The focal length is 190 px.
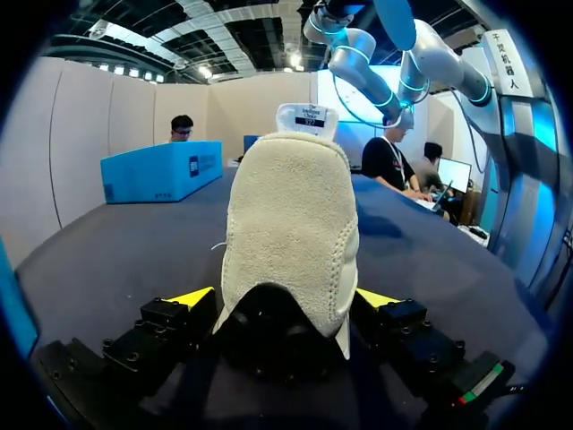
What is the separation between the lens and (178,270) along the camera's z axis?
17.5cm

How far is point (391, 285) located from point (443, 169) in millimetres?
2665

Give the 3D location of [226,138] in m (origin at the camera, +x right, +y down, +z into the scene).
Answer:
(-0.812, -1.134, 2.398)

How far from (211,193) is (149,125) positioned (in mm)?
2246

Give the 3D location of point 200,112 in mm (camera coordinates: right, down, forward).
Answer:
(-1206, -1536, 2216)

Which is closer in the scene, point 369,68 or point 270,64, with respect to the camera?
point 369,68

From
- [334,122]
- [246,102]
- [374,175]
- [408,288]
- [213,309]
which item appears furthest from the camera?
[246,102]

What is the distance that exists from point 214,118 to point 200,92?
0.486 meters

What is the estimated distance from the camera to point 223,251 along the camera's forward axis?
22.0 centimetres

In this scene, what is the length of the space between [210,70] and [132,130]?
150.66 inches

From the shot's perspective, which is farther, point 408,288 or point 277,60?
point 277,60

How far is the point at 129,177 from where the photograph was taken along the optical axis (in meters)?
0.360

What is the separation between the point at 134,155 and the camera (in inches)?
13.27

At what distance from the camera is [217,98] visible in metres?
2.199

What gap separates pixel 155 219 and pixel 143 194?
150 millimetres

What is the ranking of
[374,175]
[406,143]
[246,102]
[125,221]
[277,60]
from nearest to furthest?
[125,221] → [374,175] → [406,143] → [246,102] → [277,60]

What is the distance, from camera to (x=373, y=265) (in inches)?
7.71

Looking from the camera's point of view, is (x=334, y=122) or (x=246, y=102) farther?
(x=246, y=102)

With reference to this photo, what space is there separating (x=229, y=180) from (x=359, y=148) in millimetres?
1794

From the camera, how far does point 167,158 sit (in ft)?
1.149

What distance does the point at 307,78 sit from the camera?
184.3 cm

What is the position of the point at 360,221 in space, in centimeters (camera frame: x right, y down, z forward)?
(13.3, 0.4, 31.5)

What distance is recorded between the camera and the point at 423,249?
8.79 inches
